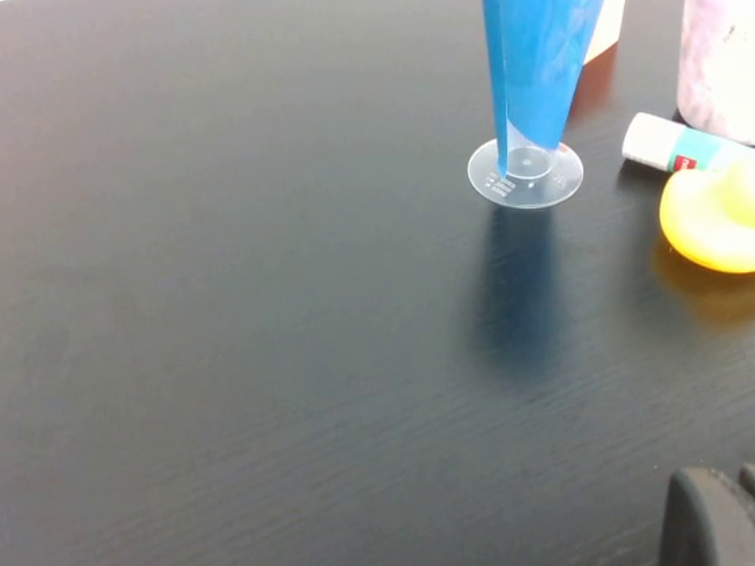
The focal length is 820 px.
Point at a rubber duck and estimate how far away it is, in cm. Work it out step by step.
Position in the image: (729, 218)
Edge pixels: (723, 170), (750, 271)
Size in the image = √((750 − 723)² + (271 − 170)²) = 105 px
True size ≈ 4.0 cm
Depth = focal length × true size / size in the image = 820 × 4.0 / 105 = 31.2 cm
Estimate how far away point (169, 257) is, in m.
0.341
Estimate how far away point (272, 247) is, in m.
0.343
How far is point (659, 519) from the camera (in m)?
0.249
